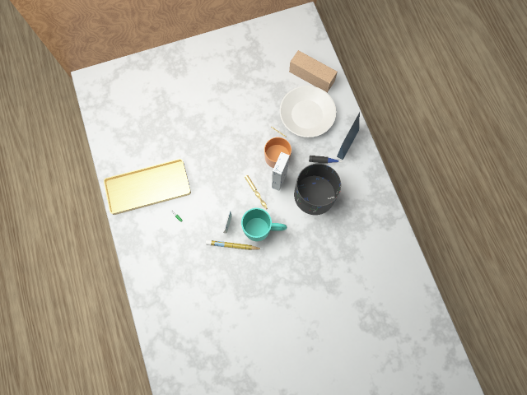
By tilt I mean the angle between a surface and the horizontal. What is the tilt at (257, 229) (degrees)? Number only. 0
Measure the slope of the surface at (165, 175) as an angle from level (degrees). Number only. 0
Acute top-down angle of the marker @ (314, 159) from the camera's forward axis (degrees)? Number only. 84
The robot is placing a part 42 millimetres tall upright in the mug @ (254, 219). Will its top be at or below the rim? Yes
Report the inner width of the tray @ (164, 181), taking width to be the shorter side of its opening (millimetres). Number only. 92
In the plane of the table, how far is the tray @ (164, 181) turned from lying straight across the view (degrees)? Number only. 16
